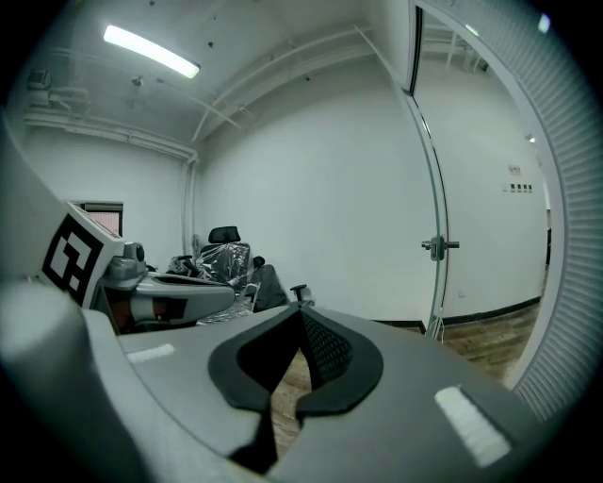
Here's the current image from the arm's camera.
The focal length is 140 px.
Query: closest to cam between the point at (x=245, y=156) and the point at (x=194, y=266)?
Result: point at (x=194, y=266)
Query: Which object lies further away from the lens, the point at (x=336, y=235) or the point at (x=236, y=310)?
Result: point at (x=336, y=235)
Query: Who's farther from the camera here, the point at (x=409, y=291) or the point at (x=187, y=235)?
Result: point at (x=187, y=235)
